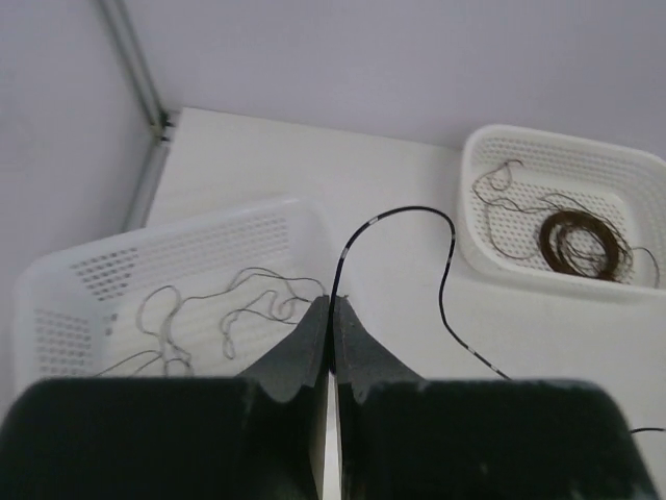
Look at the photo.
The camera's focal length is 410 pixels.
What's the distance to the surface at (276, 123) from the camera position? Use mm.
670
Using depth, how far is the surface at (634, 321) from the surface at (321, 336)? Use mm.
675
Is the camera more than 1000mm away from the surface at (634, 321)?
no
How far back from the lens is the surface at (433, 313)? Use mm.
569
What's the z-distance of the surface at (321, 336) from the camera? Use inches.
4.0
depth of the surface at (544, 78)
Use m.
0.548
